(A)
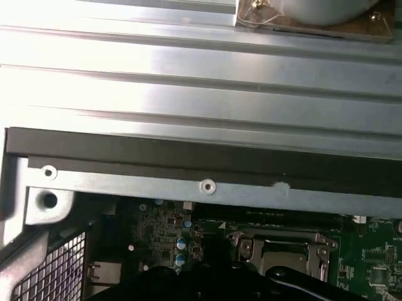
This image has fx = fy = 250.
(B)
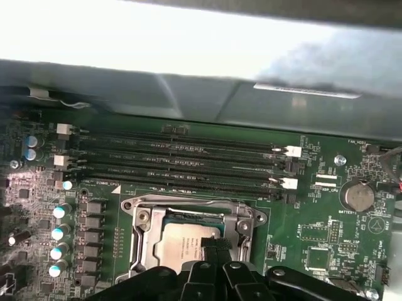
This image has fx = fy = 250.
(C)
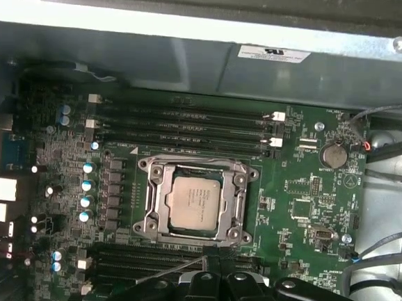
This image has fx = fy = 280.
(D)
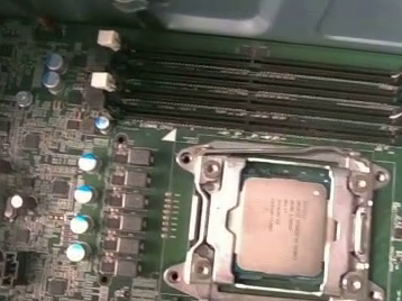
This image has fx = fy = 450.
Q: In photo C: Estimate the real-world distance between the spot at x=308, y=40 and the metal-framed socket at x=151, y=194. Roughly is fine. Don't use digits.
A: One hundred eighty-two millimetres
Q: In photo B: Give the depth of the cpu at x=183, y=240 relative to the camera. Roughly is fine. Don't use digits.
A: One hundred seventy-one millimetres
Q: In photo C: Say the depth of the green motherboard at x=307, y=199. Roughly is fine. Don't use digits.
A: Two hundred thirty-nine millimetres
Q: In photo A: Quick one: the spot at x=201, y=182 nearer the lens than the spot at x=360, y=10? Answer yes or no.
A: Yes
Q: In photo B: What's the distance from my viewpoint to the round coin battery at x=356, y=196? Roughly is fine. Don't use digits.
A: One hundred seventy-two millimetres
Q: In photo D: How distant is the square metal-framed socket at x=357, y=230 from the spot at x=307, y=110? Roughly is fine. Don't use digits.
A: Sixty-two millimetres
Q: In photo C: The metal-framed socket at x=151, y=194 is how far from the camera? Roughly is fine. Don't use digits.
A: Two hundred thirty-five millimetres
